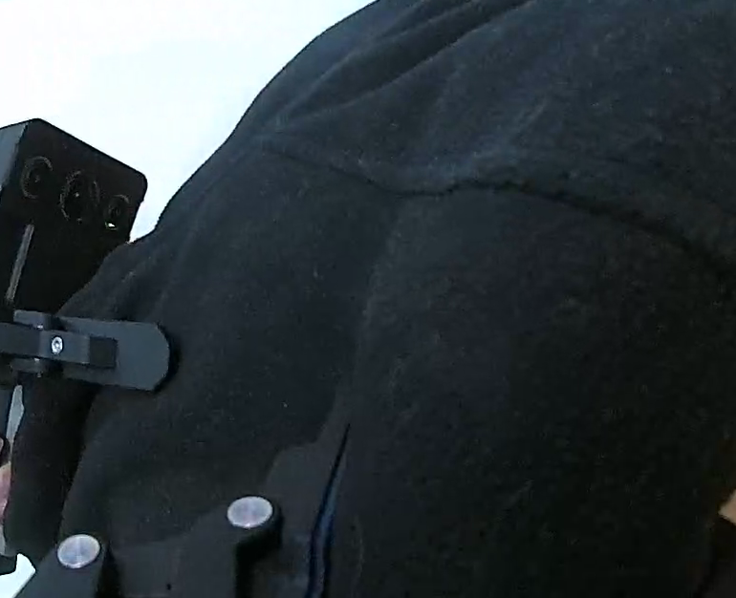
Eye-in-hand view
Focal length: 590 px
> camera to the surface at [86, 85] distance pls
750 millimetres from the camera.
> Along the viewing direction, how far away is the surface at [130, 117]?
Approximately 793 millimetres.
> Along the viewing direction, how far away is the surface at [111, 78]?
Approximately 765 millimetres.
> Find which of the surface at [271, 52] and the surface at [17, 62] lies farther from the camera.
The surface at [271, 52] is further.
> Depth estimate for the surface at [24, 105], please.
Its depth is about 715 millimetres.
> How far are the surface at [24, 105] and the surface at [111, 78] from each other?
About 139 millimetres, straight-line.
